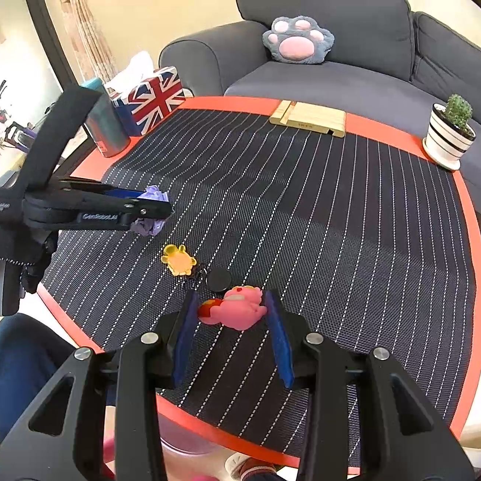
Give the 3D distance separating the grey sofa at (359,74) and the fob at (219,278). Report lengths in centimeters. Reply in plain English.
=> Straight-line distance, the grey sofa at (359,74) to the fob at (219,278): 89.5 centimeters.
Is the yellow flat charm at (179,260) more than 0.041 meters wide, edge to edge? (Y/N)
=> N.
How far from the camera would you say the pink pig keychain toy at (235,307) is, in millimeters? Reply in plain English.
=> The pink pig keychain toy at (235,307) lies at roughly 113 millimeters from the camera.
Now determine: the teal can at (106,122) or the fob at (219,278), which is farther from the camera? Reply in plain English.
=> Of the teal can at (106,122) and the fob at (219,278), the more remote from the camera is the teal can.
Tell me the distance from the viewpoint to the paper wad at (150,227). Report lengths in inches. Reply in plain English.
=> The paper wad at (150,227) appears at a camera distance of 8.9 inches.
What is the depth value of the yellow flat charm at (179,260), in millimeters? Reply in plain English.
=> The camera is separated from the yellow flat charm at (179,260) by 223 millimeters.
